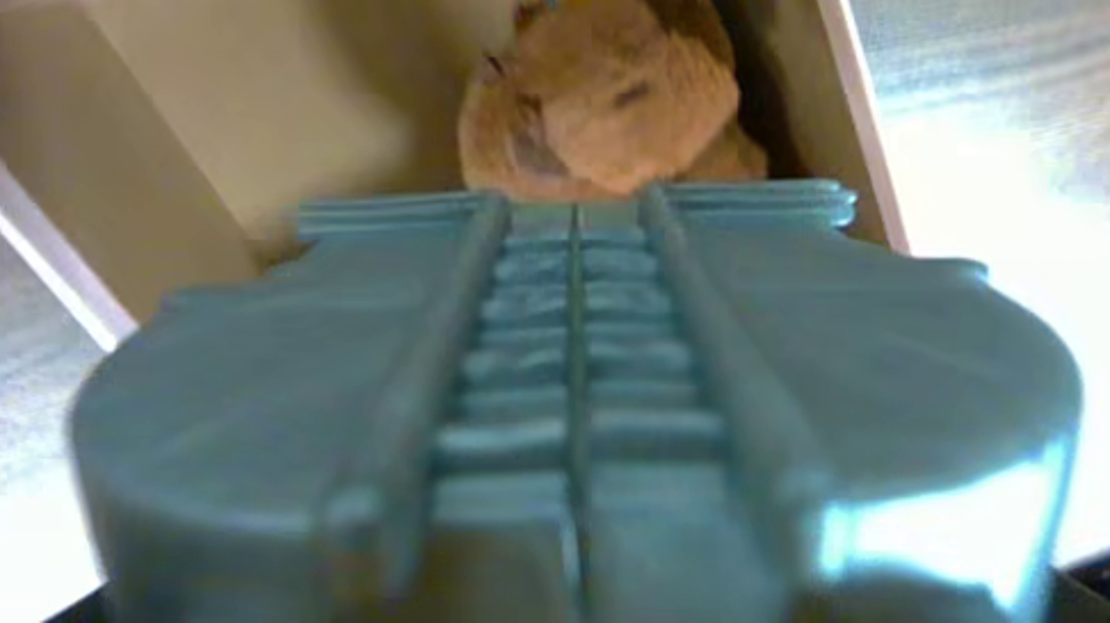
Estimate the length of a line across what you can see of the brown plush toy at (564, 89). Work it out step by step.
Actual span ≈ 7.2 cm
Edge pixels: (468, 102), (733, 67)
Apparent span = √((733 − 468)² + (102 − 67)²) = 267 px
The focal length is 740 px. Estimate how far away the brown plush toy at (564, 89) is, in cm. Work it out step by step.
Distance = focal length × actual span ÷ apparent span = 740 × 7.2 ÷ 267 = 20.0 cm
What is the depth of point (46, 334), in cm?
25.8
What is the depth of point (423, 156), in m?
0.265
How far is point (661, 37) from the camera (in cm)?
19.3
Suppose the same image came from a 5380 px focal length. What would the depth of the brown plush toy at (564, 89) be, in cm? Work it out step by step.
Distance = focal length × actual span ÷ apparent span = 5380 × 7.2 ÷ 267 = 145.1 cm
